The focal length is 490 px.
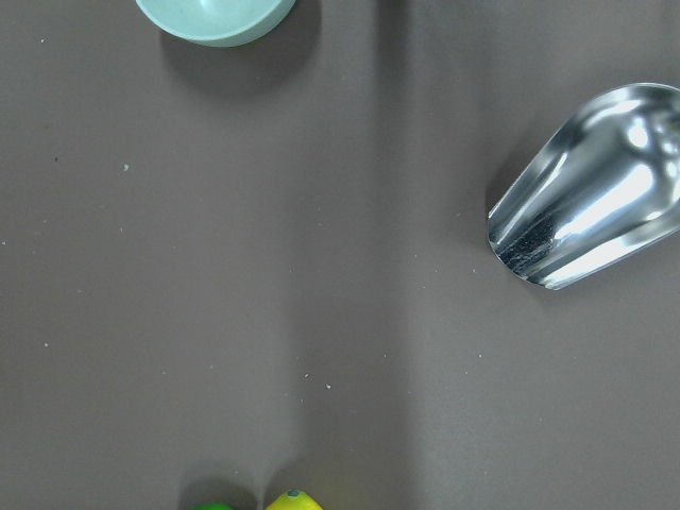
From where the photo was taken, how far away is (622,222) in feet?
1.053

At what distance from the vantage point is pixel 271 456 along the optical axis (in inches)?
15.58

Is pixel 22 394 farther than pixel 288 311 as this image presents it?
Yes

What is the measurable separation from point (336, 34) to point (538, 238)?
8.43 inches

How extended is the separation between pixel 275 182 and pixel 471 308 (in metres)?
0.179

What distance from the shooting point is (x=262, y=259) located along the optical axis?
39.3 centimetres

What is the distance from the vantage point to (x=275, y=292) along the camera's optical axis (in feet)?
1.283

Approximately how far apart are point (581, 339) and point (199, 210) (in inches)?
12.10

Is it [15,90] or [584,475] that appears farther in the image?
[15,90]

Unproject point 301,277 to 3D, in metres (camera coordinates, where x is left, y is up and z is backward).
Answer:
(0.032, -0.019, -0.387)

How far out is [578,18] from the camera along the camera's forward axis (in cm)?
34.4

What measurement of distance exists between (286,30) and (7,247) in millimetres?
310

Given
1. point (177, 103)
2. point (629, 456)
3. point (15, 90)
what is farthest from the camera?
point (15, 90)

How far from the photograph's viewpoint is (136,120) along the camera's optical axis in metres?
0.410

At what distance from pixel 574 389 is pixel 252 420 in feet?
0.807

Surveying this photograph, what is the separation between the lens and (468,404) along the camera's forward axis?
36.5 cm

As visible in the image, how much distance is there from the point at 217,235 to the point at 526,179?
238 millimetres

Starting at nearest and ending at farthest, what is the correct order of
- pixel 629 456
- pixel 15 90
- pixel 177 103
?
pixel 629 456 < pixel 177 103 < pixel 15 90

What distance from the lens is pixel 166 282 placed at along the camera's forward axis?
1.342 feet

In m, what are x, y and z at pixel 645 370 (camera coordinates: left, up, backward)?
(-0.212, -0.082, -0.342)

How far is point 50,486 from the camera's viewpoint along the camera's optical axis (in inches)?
17.15

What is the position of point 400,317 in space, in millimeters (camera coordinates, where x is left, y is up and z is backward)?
(-45, -48, -373)
